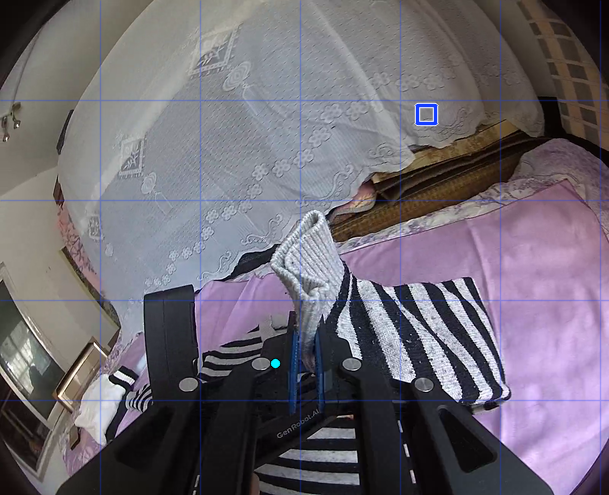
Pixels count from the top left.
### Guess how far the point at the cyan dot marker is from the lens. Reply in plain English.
The point at the cyan dot marker has a depth from the camera of 8.3 centimetres.

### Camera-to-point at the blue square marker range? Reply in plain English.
The point at the blue square marker has a depth from the camera of 36.9 centimetres.

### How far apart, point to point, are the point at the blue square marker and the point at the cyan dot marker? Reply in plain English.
distance from the point at the blue square marker to the point at the cyan dot marker is roughly 51.4 centimetres

